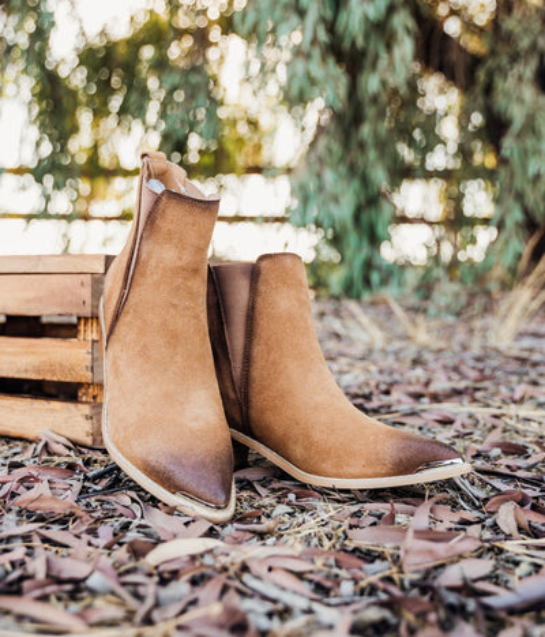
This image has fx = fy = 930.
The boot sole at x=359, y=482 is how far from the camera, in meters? about 0.762 m
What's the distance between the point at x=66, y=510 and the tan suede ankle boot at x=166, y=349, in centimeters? about 15.5 cm
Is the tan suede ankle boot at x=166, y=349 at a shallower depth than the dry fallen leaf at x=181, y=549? no
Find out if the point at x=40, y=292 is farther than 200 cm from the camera no
